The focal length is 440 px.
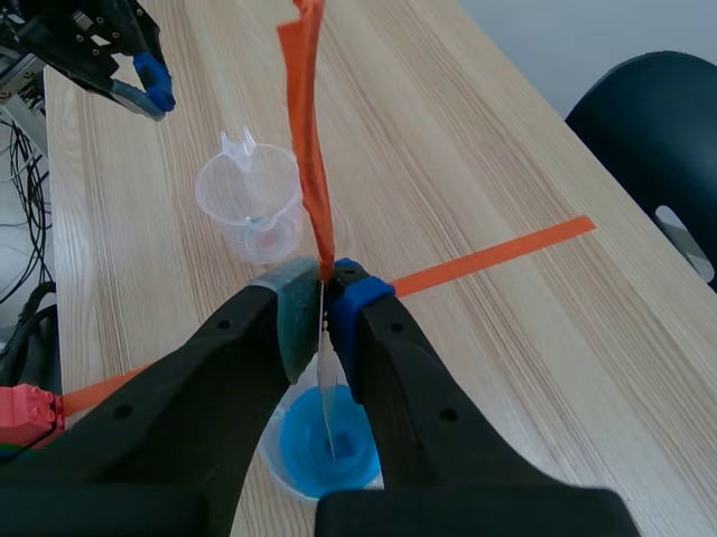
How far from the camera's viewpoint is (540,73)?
1.021 metres

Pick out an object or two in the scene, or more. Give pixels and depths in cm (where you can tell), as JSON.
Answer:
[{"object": "blue beaker", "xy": [326, 449]}, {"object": "red block", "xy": [28, 415], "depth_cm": 33.1}, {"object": "orange strip", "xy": [308, 134]}]

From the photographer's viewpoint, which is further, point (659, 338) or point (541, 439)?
point (659, 338)

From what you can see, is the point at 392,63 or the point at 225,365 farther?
the point at 392,63

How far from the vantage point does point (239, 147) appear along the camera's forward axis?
0.417 metres

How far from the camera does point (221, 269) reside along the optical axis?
17.44 inches

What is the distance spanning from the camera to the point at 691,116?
1.600 ft

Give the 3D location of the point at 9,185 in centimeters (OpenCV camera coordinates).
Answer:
(-112.3, -25.7, 136.3)

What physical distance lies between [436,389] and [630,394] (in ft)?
1.263

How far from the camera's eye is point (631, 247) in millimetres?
449

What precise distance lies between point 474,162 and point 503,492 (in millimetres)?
501

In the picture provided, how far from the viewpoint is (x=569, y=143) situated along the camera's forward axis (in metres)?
0.525

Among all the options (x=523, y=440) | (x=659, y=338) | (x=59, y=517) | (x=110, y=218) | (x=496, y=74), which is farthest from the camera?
(x=496, y=74)

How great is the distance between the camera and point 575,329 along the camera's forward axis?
1.331ft

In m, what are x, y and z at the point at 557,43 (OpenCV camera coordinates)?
(0.424, -0.496, 0.960)

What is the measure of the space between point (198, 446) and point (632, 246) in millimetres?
487

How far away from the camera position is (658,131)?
51.5 centimetres

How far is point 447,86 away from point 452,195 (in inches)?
7.31
